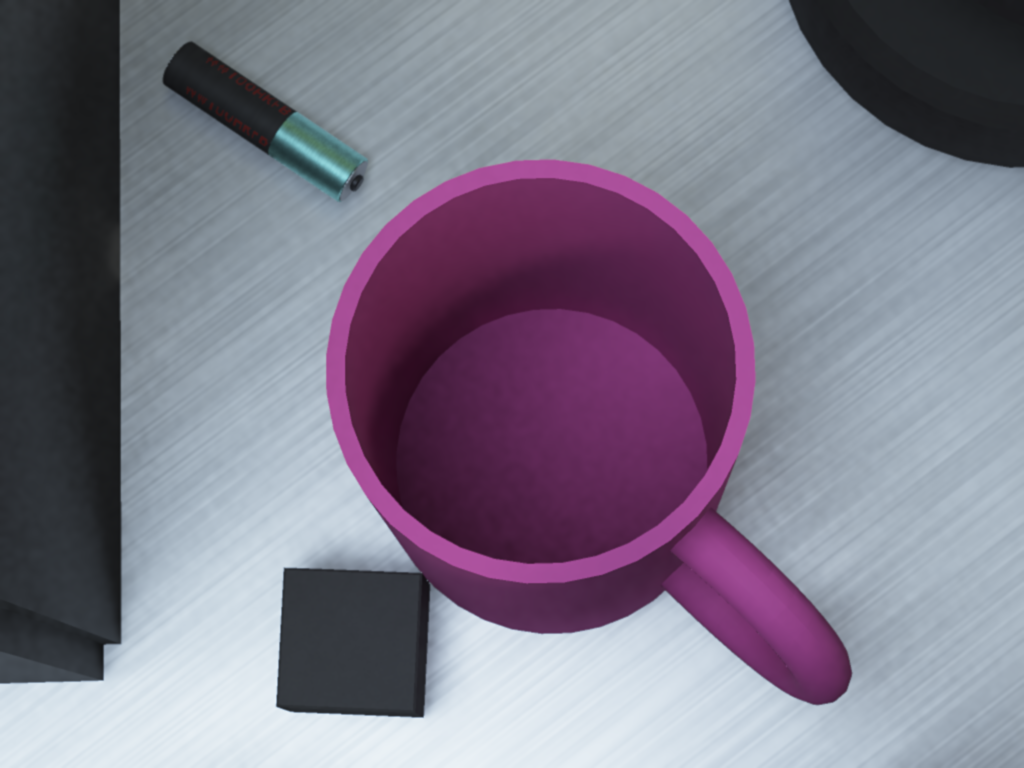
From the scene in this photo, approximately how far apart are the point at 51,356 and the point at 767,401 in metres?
0.15

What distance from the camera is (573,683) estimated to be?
523mm

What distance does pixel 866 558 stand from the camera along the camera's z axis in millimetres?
525

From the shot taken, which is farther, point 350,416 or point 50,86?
point 50,86

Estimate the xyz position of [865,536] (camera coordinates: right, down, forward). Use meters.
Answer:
(0.070, 0.030, 0.525)

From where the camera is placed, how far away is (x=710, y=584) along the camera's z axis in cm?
42.9

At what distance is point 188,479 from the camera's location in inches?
20.92

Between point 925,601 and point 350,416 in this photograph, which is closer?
point 350,416

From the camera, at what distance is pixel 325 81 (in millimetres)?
544

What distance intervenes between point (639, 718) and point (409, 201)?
11.3 centimetres

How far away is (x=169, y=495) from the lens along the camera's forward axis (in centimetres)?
53.1

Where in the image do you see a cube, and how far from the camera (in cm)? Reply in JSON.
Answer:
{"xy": [353, 642], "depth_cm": 49.9}

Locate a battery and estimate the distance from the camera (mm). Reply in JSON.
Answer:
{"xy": [265, 121], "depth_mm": 532}

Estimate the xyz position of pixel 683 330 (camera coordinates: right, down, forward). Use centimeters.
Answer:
(3.1, -1.0, 48.5)

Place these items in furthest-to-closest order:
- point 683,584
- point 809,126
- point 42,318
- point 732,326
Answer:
point 809,126 → point 683,584 → point 42,318 → point 732,326

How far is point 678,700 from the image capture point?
521 millimetres

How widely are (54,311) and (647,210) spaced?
113 mm

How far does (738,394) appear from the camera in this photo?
41.6cm

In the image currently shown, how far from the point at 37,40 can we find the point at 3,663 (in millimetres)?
108
